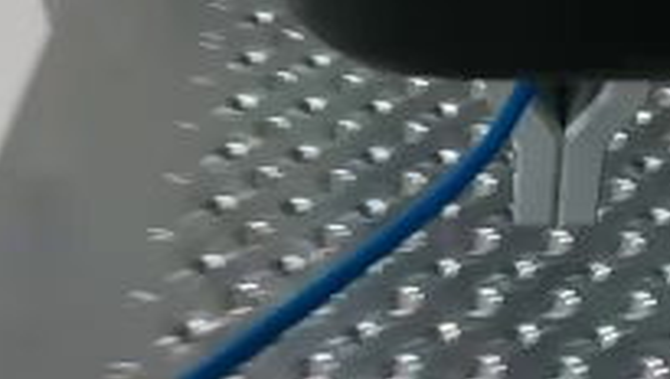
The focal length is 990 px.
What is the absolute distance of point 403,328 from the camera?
0.808 feet

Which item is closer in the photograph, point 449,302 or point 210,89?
point 449,302

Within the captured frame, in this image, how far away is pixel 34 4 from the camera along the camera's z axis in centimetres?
35.9

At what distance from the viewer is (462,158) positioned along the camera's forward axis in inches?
11.07

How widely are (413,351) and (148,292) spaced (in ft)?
0.220

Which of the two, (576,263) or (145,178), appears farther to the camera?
(145,178)

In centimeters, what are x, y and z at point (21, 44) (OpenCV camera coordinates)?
(-10.1, -4.8, 34.2)

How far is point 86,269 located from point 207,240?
30 mm

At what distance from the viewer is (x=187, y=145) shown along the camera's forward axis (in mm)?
290

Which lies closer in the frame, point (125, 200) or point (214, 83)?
point (125, 200)

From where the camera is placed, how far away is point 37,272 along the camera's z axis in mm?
262

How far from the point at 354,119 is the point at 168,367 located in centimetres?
9.3

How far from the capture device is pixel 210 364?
23.7 centimetres

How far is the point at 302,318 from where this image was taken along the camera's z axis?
0.248 metres

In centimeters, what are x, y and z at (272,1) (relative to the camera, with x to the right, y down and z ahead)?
(-2.0, -6.2, 33.3)

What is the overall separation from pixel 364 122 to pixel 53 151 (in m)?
0.086

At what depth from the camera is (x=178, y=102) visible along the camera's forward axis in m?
0.302

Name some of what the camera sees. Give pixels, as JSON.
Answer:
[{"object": "cable", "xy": [305, 298]}]
